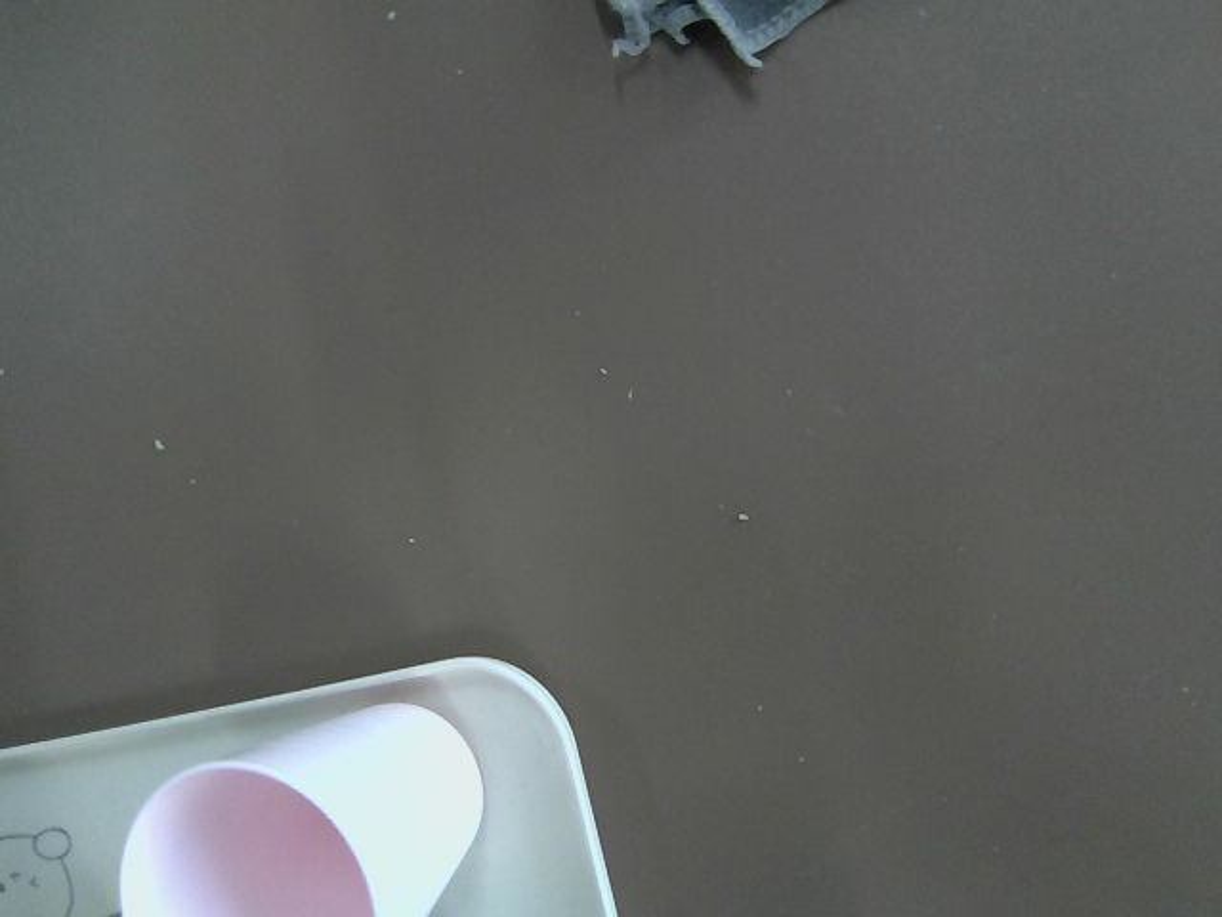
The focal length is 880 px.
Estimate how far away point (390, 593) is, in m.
0.30
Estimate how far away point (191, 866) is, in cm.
24.5
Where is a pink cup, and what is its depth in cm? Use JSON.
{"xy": [350, 816], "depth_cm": 22.2}
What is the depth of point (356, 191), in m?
0.30
